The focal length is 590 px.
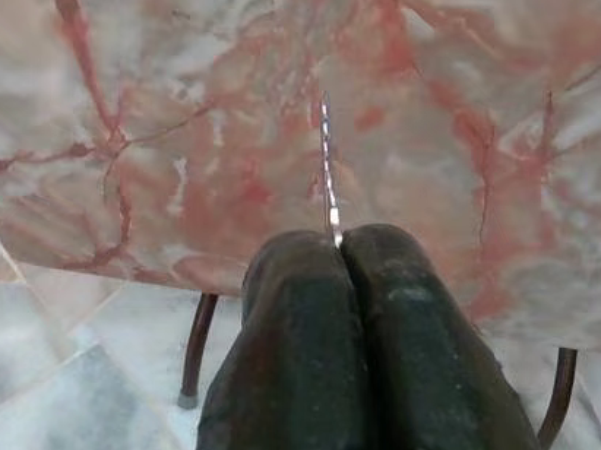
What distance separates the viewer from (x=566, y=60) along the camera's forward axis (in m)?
0.364

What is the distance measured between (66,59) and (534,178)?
1.179 ft

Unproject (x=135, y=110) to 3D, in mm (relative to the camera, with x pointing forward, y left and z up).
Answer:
(456, 128, 90)

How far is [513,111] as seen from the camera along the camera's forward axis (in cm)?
40.1

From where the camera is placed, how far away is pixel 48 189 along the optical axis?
0.558 m

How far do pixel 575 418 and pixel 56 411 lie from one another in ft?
2.237

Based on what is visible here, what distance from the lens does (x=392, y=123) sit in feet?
1.397

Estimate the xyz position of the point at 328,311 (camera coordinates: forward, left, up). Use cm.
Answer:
(6.6, -0.3, -1.0)

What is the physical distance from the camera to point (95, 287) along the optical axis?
86.3 cm

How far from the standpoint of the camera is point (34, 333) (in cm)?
82.8

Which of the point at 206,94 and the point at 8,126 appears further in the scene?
the point at 8,126

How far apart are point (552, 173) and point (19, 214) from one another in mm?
501

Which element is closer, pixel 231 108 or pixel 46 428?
pixel 231 108

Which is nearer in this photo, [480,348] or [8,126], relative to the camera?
[480,348]

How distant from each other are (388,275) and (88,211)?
548 millimetres

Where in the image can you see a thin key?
[328,168]

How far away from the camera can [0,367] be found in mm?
805

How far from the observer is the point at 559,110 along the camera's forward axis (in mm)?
395
